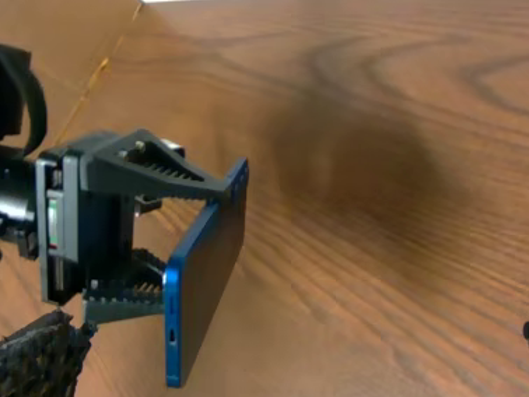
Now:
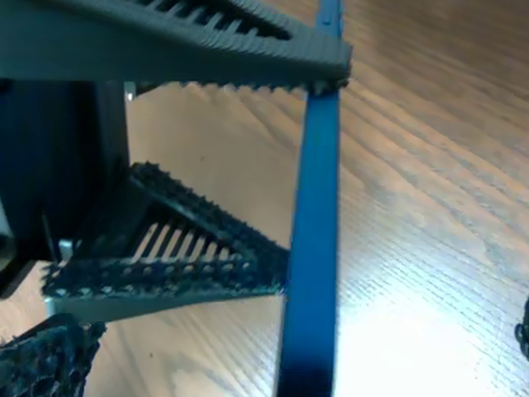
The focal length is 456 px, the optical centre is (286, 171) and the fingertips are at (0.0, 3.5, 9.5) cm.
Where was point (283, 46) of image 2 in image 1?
[200, 183]
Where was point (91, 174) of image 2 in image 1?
[112, 249]
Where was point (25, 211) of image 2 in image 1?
[84, 254]
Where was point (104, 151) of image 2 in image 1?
[120, 237]
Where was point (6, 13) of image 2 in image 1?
[100, 170]
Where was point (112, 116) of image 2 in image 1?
[126, 221]
